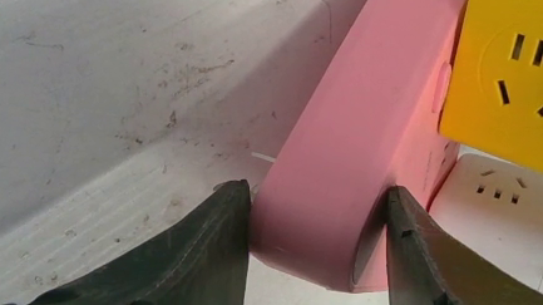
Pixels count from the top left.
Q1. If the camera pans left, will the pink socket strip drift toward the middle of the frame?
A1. no

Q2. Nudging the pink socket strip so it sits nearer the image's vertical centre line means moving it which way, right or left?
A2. left

